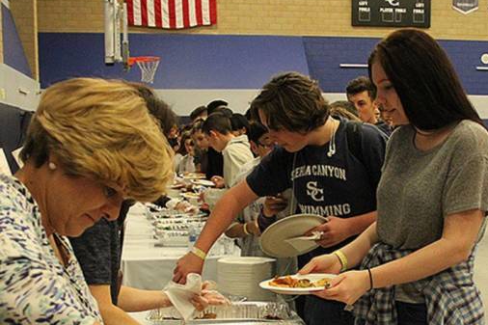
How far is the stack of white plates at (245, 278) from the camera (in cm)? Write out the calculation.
Endpoints: (215, 275), (272, 275)
Real size ≈ 23.5 cm
Size in pixels = 272 − 215 = 57 px
Focal length ≈ 760 px
Depth = focal length × real size ÷ size in pixels = 760 × 23.5 ÷ 57 = 313.3 cm
